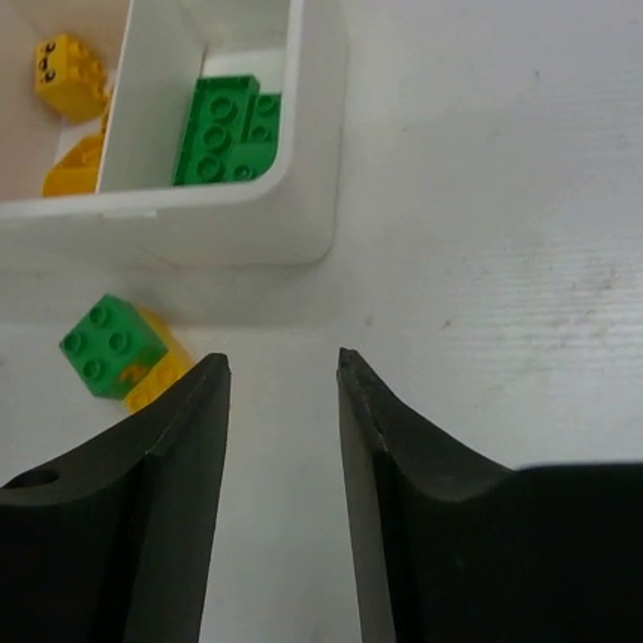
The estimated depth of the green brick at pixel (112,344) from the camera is 10 inches.
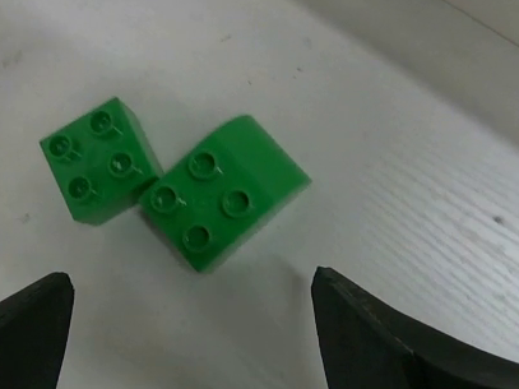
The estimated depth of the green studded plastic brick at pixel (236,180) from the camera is 6 inches.
